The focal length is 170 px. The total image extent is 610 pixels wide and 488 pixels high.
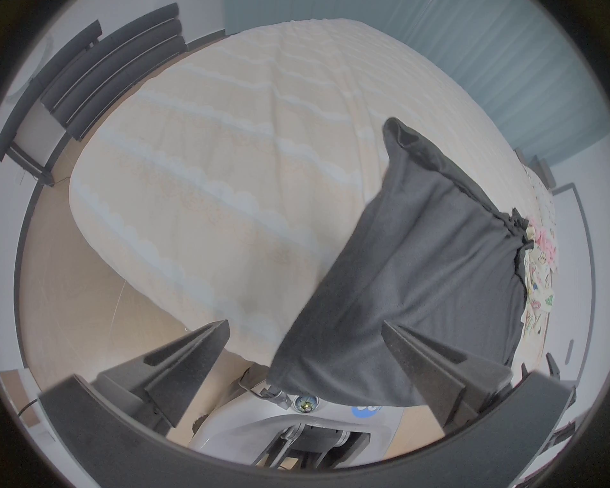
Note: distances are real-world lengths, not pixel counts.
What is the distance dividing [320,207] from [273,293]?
3.17 inches

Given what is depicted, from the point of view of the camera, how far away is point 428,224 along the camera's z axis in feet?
0.517

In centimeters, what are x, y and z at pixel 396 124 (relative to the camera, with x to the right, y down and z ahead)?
(11.3, -14.8, 16.1)

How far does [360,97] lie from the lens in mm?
184

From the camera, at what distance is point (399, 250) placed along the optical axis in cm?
14.2

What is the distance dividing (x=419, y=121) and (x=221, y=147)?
0.313 metres

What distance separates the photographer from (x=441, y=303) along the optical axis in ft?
0.476

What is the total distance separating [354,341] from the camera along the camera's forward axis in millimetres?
121

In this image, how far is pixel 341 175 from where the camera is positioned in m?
0.151

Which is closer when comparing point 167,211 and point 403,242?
point 167,211

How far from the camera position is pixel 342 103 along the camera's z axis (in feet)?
0.575

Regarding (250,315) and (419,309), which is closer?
(250,315)

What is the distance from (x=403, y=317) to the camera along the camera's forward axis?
132mm

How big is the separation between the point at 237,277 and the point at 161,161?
0.137 meters

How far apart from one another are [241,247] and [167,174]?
0.102 metres

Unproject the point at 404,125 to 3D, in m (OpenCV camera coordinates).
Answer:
(0.125, -0.150, 0.162)

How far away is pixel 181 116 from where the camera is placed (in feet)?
0.429

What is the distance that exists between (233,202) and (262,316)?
3.69 inches

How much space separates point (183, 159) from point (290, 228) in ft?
0.405

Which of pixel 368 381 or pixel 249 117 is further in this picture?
pixel 249 117

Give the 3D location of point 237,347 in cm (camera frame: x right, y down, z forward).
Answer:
(-5.5, 8.5, 11.6)
